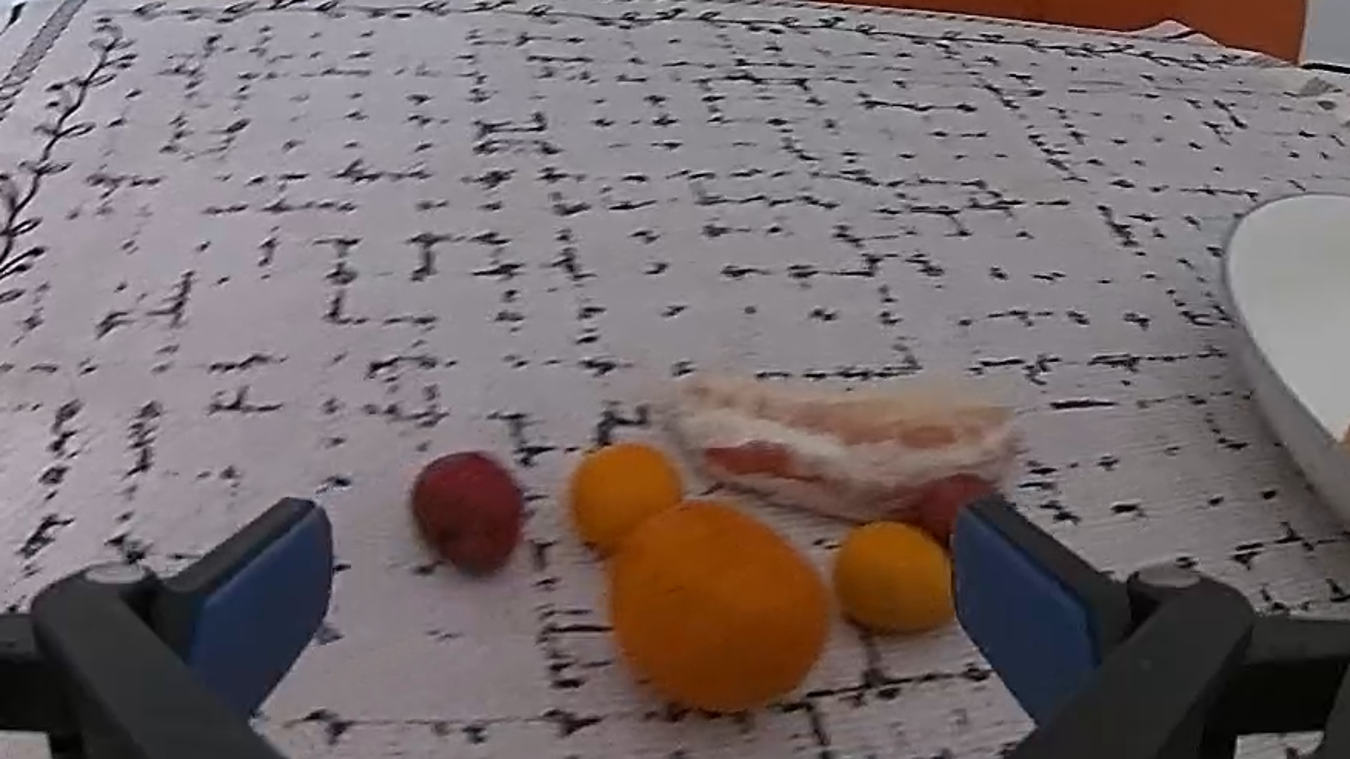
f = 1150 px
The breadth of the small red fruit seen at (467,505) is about 2.5cm.
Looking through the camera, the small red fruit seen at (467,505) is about 22.3cm away.
